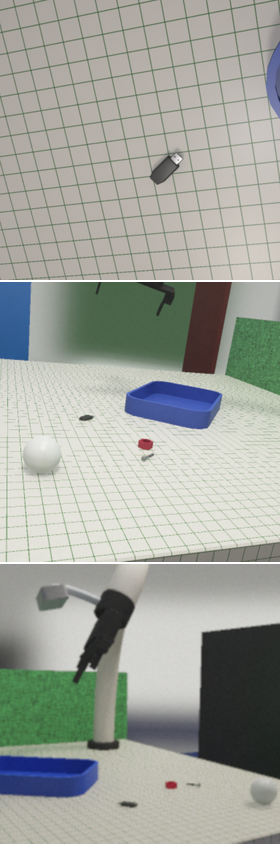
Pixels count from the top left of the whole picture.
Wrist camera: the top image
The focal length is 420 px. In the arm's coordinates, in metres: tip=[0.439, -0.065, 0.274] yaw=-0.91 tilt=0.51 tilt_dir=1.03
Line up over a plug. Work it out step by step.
Plug: pixel (166, 168)
Going straight down, the gripper lands at: (239, 95)
Gap right in the image: about -0.054 m
Gap up in the image: about -0.058 m
Image right, in the arm's axes = (cos(yaw), sin(yaw)) = (cos(-0.91), sin(-0.91)) = (0.614, -0.790)
Image up, in the arm's axes = (-sin(yaw), cos(yaw)) = (0.790, 0.614)
Move = gap right * image right + gap up * image up = -0.054 * (0.614, -0.790) + (-0.058) * (0.790, 0.614) = (-0.079, 0.007) m
Target = tip + move = (0.439, -0.065) + (-0.079, 0.007) = (0.360, -0.058) m
Length of the move = sqrt((-0.079)^2 + 0.007^2) = 0.079 m
Already lined up (within 0.02 m)? 0.079 >= 0.02, so no
